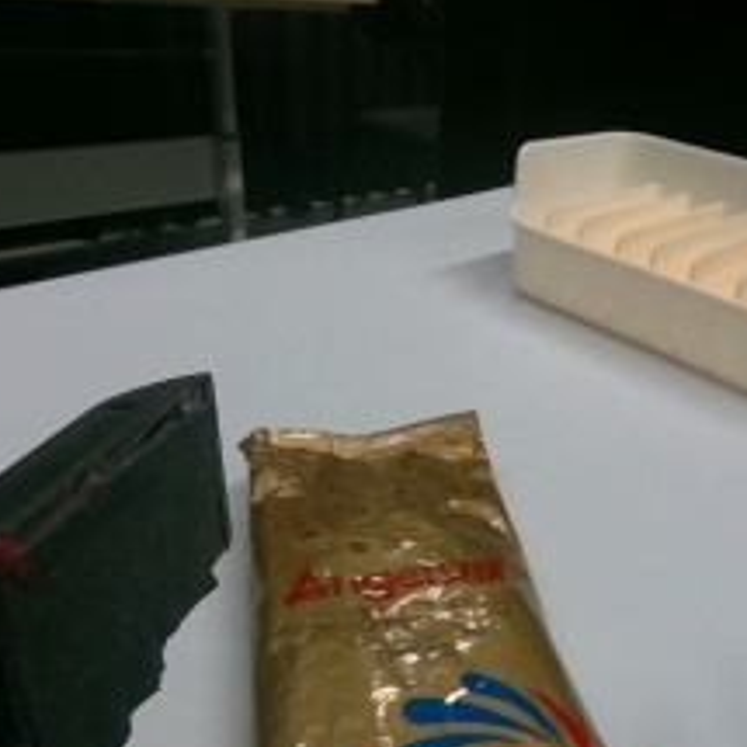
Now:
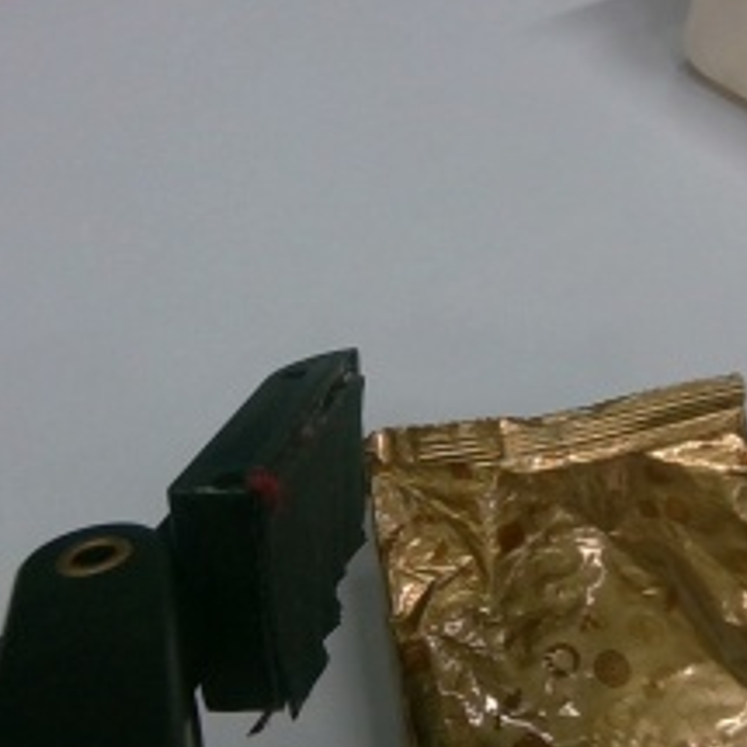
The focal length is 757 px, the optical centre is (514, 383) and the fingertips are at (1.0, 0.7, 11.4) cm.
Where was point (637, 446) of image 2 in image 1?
[409, 446]
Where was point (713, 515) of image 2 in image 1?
[448, 475]
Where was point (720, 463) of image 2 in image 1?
[459, 454]
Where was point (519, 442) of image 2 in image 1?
[341, 445]
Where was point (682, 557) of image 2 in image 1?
[422, 488]
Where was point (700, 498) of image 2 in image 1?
[442, 469]
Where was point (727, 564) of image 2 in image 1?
[448, 490]
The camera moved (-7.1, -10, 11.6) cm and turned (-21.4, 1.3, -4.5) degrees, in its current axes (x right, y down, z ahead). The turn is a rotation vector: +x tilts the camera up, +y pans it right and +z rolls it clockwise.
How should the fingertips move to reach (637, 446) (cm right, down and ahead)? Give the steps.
In image 1: (409, 446)
Lens distortion: small
Without the rotation = (409, 446) rotated by (21.4, -1.3, 4.5) degrees = (393, 147)
Disparity in y = 147 - 446 = -299 px
Pixels from centre = 147 - 383 = -236 px
Depth = (focal length * move down - pixels from centre * move ahead) / disparity = (757 * (-10) - (-236) * 11.6) / (-299) = (-7570 - (-2737.6)) / (-299) = -4832.4 / (-299) = 16.2 cm
Right of the camera = (x - centre x) * depth / focal length = (637 - 514) * 16.2 / 757 = 2.6 cm
Down from the camera = (y - centre y) * depth / focal length = (446 - 383) * 16.2 / 757 = 1.3 cm
Offset = (right, down, depth) - fingertips = (2.6, 1.3, 16.2) - (1.0, 0.7, 11.4) = (1.6, 0.6, 4.8) cm
Would the fingertips close on that exact spot? no
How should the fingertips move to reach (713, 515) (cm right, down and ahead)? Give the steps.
In image 1: (448, 475)
Lens distortion: small
Without the rotation = (448, 475) rotated by (21.4, -1.3, 4.5) degrees = (433, 181)
Disparity in y = 181 - 515 = -334 px
Pixels from centre = 181 - 383 = -202 px
Depth = (focal length * move down - pixels from centre * move ahead) / disparity = (757 * (-10) - (-202) * 11.6) / (-334) = (-7570 - (-2343.2)) / (-334) = -5226.8 / (-334) = 15.6 cm
Right of the camera = (x - centre x) * depth / focal length = (713 - 514) * 15.6 / 757 = 4.1 cm
Down from the camera = (y - centre y) * depth / focal length = (515 - 383) * 15.6 / 757 = 2.7 cm
Offset = (right, down, depth) - fingertips = (4.1, 2.7, 15.6) - (1.0, 0.7, 11.4) = (3.1, 2.0, 4.2) cm
Would the fingertips close on that exact spot? no
